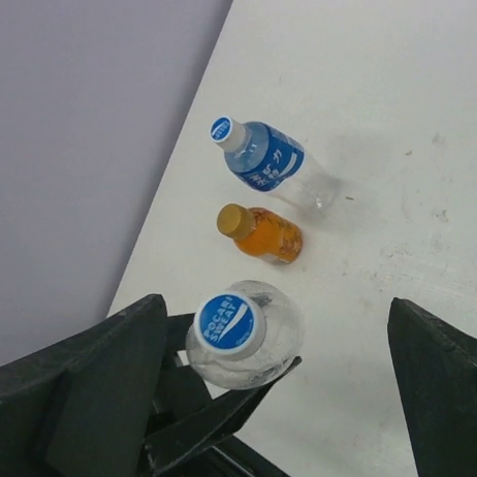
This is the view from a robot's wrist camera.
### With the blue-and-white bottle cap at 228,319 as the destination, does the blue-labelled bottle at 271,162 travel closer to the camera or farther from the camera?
closer

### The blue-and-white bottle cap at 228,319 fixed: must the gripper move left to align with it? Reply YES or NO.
YES

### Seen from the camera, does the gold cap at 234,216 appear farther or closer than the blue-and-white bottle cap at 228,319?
farther

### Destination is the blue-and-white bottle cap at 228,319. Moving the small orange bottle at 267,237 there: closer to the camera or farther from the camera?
closer

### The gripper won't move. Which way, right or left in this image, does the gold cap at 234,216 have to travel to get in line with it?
right

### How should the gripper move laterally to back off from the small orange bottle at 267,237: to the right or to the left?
right

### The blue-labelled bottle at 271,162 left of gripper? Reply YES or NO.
YES

